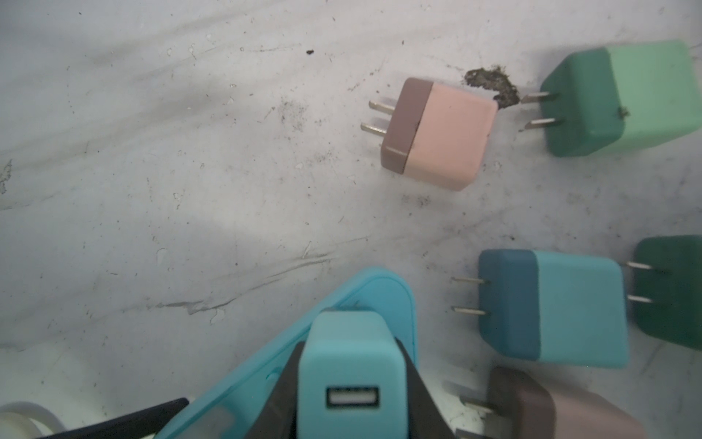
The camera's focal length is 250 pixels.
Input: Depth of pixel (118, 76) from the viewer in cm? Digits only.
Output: 19.2
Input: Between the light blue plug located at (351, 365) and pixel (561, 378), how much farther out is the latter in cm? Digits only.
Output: 5.9
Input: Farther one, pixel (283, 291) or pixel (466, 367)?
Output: pixel (283, 291)
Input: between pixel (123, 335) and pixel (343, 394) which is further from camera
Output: pixel (123, 335)
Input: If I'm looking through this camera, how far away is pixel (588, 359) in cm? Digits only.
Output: 9.5
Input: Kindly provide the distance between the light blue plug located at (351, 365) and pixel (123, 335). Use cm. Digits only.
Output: 18.0
